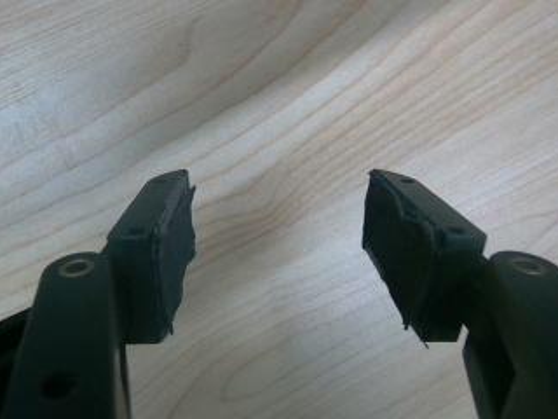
Estimate the extra distance from the camera to point column 77, row 166 compared with point column 478, row 384.
~6.0 cm

Estimate the extra distance from the camera to point column 344, row 400 compared with point column 156, row 274.
~6.8 cm

Compute the depth of point column 115, row 95 in camera coordinates.
~13.7 cm

